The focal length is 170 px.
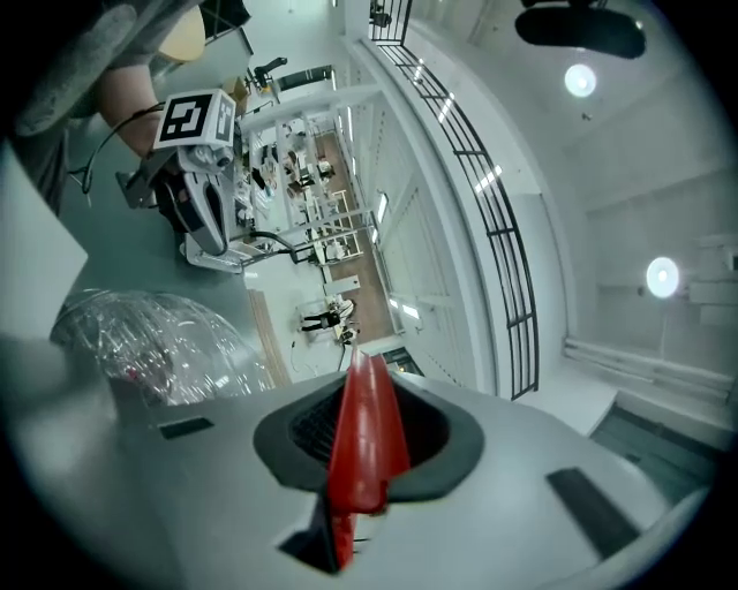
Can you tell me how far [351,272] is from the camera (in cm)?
561.3

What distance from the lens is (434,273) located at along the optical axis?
9.884ft

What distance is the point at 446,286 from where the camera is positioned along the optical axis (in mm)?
2679

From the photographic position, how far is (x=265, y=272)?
289.4 cm

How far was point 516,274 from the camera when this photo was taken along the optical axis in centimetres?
206.0

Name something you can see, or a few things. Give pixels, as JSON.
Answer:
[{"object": "red handle", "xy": [366, 437]}]

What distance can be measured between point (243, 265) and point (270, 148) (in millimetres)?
2137

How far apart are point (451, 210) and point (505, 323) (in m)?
1.475

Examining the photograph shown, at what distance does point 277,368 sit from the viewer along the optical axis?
2.226m

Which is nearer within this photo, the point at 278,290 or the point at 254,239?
the point at 254,239

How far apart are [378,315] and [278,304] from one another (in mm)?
3436

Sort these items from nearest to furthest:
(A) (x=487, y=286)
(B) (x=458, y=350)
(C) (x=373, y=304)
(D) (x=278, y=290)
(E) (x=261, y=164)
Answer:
(A) (x=487, y=286), (E) (x=261, y=164), (B) (x=458, y=350), (D) (x=278, y=290), (C) (x=373, y=304)

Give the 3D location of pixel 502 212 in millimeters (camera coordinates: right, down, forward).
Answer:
(1888, -1104, 2049)

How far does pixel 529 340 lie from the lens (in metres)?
2.080

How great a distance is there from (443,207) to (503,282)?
1327 millimetres

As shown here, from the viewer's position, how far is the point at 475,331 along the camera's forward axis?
1827 mm

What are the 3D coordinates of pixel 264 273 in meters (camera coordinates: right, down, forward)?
(-1.921, -0.274, 2.841)

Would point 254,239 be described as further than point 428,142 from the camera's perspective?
Yes
